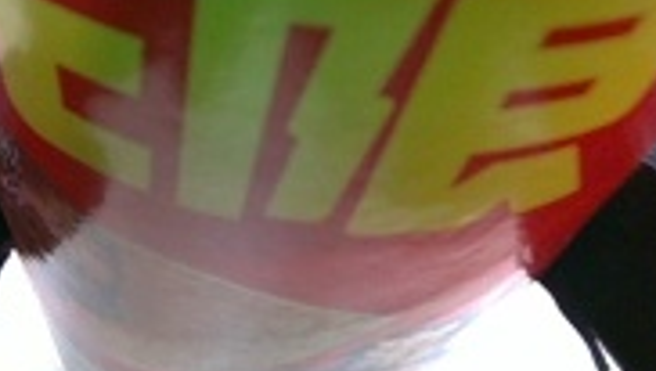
Of the two, pixel 405,88 and pixel 272,329, the farther is pixel 272,329.
The range from the camera to pixel 167,120 is 2 in.
The camera sees pixel 200,343 at a depth of 3 in.
